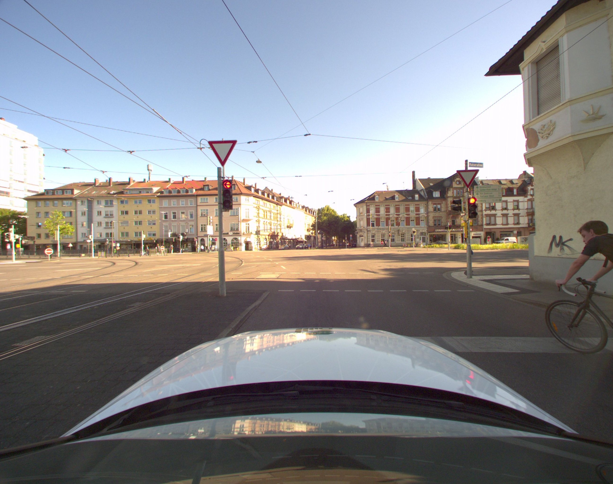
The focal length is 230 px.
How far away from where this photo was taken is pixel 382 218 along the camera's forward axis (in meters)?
57.4

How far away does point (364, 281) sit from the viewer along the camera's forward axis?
8516mm

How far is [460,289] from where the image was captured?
7.18m

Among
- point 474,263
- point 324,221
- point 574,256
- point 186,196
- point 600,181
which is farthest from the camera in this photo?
point 324,221

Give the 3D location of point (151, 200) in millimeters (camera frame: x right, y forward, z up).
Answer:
(-42628, 61429, 10591)

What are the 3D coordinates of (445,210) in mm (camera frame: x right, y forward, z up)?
(33543, 57137, 7287)

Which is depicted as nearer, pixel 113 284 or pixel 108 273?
pixel 113 284

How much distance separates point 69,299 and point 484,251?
30.5 meters

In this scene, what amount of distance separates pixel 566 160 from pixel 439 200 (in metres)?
56.9

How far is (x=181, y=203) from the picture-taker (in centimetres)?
5868

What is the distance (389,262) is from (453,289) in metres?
8.36

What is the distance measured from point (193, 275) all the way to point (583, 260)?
465 inches

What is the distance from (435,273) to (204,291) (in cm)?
966

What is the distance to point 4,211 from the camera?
220 ft

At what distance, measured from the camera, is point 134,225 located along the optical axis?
5883 centimetres

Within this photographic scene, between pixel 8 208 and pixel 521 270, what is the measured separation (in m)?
125

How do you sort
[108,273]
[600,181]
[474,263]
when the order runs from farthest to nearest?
[474,263], [108,273], [600,181]

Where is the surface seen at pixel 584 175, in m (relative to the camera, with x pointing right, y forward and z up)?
(7.35, 6.17, 1.74)

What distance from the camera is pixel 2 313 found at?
494cm

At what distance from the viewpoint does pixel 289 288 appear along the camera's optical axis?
7327 millimetres

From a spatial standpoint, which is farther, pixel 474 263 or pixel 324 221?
pixel 324 221

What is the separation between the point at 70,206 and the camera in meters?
58.9

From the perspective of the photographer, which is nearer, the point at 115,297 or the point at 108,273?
the point at 115,297
